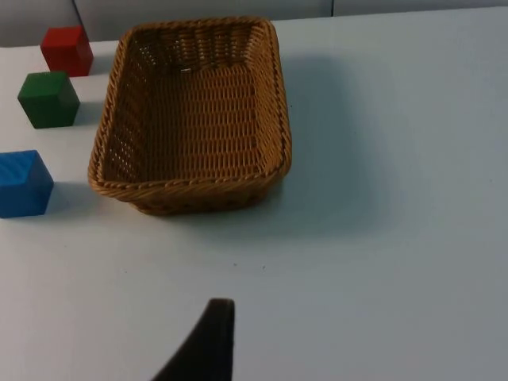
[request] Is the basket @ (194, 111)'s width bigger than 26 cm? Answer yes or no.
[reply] No
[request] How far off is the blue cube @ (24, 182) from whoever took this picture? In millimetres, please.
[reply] 486 mm
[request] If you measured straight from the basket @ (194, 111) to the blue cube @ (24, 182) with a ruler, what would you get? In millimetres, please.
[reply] 222 mm
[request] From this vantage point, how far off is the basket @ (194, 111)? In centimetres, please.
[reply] 61.4 cm
